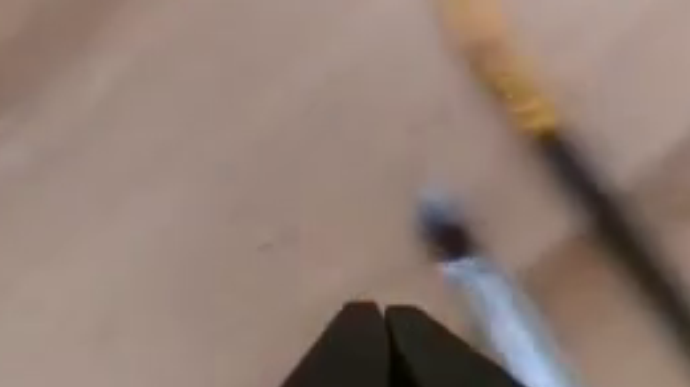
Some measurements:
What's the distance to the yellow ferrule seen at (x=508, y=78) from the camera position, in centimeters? 12.7 centimeters
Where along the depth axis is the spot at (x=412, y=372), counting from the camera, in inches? 3.3 inches
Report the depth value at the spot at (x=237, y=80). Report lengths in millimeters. 123 millimeters
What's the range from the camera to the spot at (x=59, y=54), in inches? 4.7 inches
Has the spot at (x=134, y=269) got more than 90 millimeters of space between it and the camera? yes
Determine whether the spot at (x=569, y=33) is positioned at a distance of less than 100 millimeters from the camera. no
